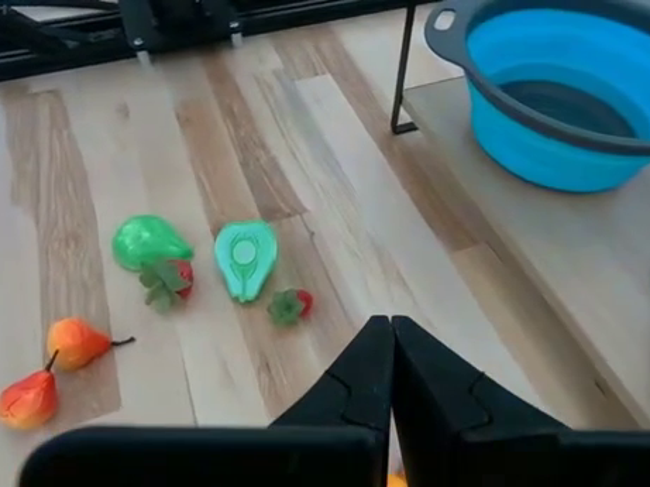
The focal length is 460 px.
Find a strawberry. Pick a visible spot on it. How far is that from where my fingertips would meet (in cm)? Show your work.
Where the fingertips would meet: at (393, 336), depth ≈ 10.9 cm
Strawberry: at (292, 301), depth ≈ 33.1 cm
Ahead = object depth − fingertip depth = 33.1 − 10.9 = 22.2 cm
Right of the fingertips ≈ -5.1 cm
Down from the fingertips ≈ 1.3 cm
Distance = √(ahead² + right² + down²) = √(22.2² + (-5.1)² + 1.3²) = 22.8 cm
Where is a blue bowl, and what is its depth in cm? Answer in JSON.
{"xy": [605, 89], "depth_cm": 40.7}
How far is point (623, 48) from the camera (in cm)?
38.9
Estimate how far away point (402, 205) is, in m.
0.412
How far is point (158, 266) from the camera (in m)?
0.330
